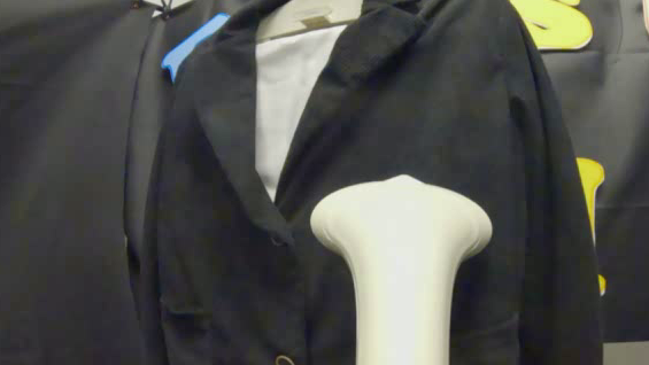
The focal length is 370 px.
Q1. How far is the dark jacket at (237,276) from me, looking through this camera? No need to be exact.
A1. Approximately 12 in

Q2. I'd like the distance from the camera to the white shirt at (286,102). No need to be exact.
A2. Approximately 13 in

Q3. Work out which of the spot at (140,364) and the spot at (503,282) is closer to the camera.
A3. The spot at (503,282)

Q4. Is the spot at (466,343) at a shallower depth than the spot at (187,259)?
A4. Yes

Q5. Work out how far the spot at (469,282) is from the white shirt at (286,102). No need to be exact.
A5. Approximately 9 in

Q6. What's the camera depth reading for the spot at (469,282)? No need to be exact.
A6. Approximately 9 in

